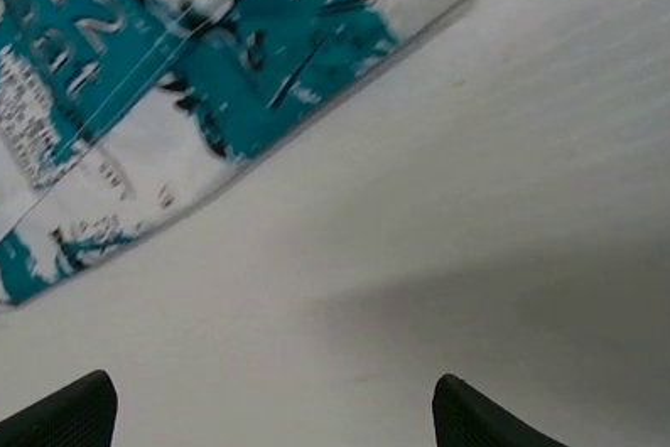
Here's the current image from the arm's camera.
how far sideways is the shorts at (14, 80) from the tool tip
Looks like 0.091 m to the left.
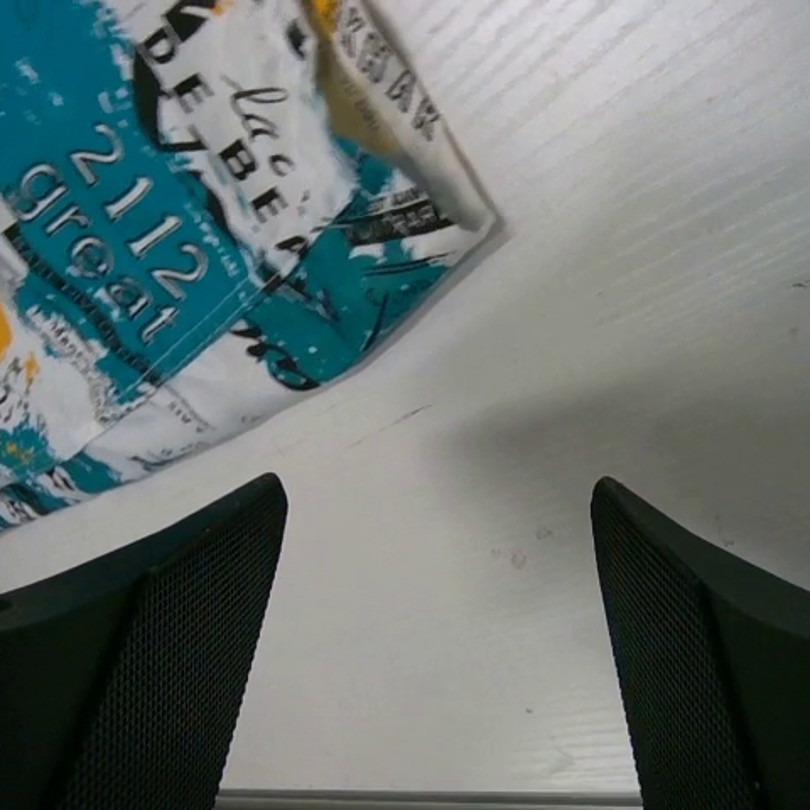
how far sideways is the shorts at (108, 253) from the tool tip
Looks like 0.102 m to the left.
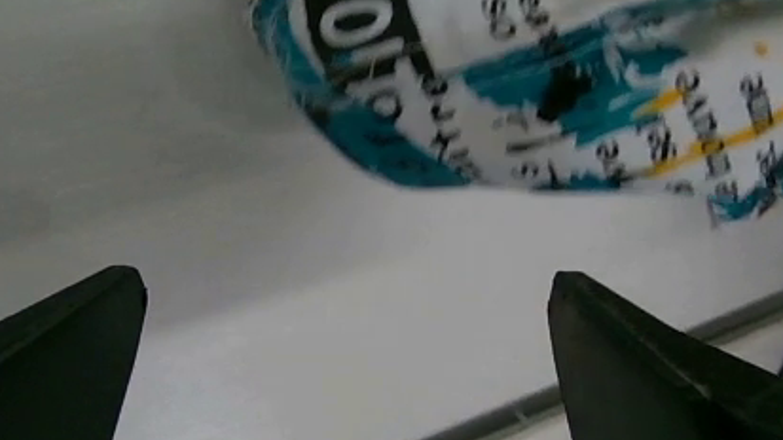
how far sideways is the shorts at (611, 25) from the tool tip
Looks like 0.047 m to the right.
